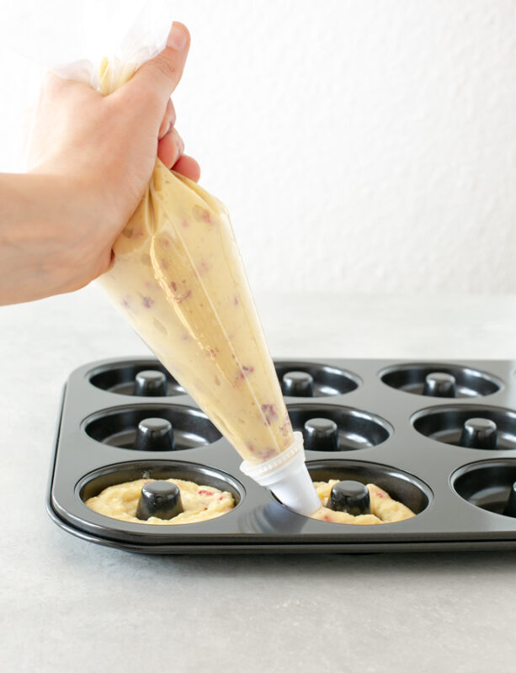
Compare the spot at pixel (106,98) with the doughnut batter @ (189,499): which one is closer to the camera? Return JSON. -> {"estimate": "spot at pixel (106,98)"}
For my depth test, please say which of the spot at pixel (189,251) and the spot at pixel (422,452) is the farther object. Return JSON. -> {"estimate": "spot at pixel (422,452)"}
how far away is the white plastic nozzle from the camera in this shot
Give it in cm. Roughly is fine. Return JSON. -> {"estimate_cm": 61}
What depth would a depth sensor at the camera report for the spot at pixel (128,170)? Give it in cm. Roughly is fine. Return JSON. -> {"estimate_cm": 54}
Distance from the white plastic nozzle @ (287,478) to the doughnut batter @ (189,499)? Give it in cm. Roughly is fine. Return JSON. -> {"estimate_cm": 8}
